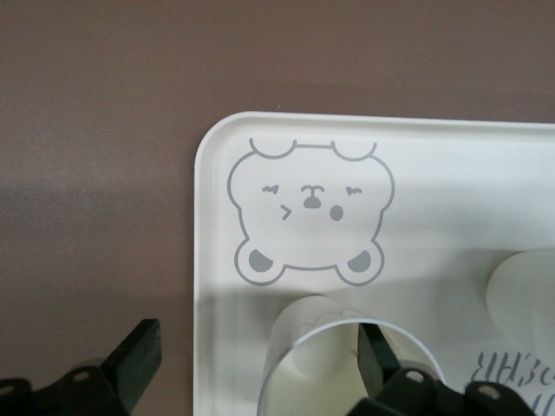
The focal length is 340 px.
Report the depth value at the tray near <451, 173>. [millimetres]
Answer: 212
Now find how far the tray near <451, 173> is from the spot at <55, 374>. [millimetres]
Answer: 278
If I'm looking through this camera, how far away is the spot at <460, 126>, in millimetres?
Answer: 207
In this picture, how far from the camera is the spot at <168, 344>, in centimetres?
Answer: 21.0
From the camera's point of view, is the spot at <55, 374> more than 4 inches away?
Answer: Yes
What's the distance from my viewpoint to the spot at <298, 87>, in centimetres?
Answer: 20.7
